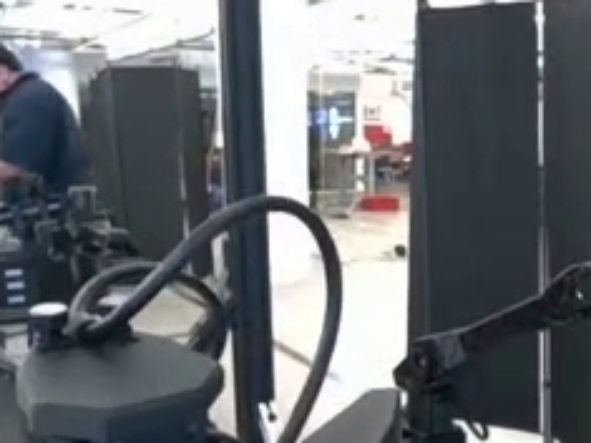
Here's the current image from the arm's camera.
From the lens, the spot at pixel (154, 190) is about 5.12 m away.
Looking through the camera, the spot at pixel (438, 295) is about 3.26 m away.
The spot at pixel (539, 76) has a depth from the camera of 2.90 m.
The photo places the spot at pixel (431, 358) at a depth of 1.03 m.
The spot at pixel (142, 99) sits 5.12 m from the camera.
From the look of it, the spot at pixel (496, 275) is 3.07 m from the camera.
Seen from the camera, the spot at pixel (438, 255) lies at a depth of 3.25 m.
